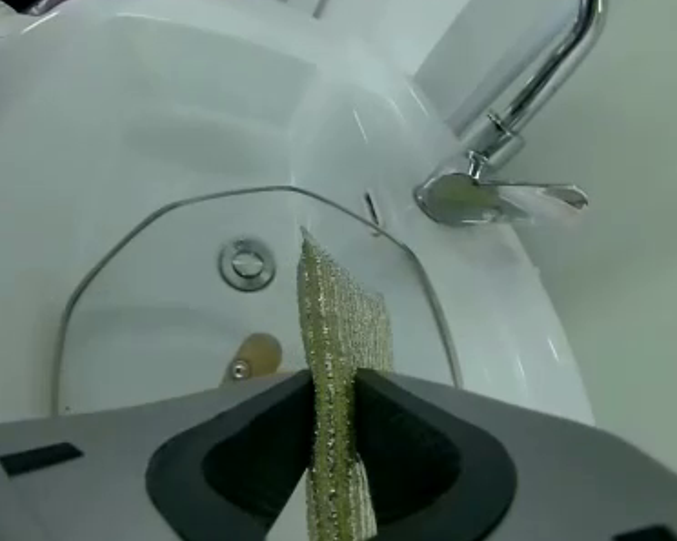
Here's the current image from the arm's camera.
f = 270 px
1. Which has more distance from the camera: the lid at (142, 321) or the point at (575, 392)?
the lid at (142, 321)
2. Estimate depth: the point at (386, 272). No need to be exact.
23cm
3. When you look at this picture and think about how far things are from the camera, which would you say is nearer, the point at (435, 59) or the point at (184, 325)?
the point at (184, 325)
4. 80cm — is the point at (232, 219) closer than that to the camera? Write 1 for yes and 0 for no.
1
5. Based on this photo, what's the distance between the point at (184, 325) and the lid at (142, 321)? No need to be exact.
4cm
